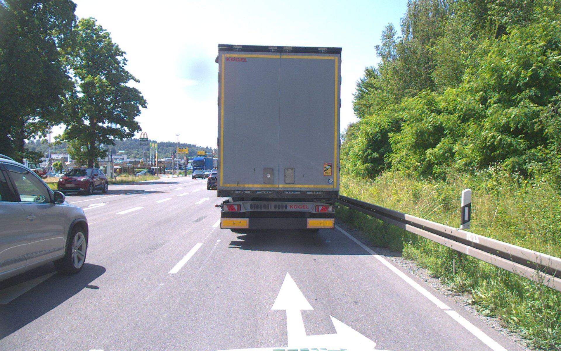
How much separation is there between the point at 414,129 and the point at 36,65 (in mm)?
23776

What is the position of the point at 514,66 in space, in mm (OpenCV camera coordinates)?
(6954, -3067, 14309)

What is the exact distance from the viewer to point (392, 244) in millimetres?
9936

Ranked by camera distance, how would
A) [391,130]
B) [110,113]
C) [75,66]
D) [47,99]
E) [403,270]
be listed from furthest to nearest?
[75,66] → [110,113] → [47,99] → [391,130] → [403,270]

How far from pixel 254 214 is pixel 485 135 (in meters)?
8.12

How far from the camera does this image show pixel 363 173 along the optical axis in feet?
95.3

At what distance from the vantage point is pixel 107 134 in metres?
56.8

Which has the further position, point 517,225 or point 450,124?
point 450,124

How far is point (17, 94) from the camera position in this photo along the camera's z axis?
30281 millimetres

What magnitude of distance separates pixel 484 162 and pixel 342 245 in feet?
29.3

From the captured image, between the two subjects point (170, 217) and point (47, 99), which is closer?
point (170, 217)

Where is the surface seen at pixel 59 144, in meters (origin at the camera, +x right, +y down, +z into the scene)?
(-28.59, -3.47, 59.89)

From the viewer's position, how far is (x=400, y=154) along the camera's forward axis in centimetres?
2374

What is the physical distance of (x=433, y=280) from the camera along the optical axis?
693cm

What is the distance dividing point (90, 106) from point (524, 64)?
46.0m

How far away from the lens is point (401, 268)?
7797 mm

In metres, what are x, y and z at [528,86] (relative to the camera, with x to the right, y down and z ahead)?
(7.40, -2.48, 14.33)

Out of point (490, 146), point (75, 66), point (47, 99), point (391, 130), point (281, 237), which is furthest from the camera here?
point (75, 66)

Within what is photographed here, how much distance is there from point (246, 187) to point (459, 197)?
7.06 metres

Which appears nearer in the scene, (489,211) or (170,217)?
(489,211)

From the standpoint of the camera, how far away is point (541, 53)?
45.3ft

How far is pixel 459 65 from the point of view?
22.9m

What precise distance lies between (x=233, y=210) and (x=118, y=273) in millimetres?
3060
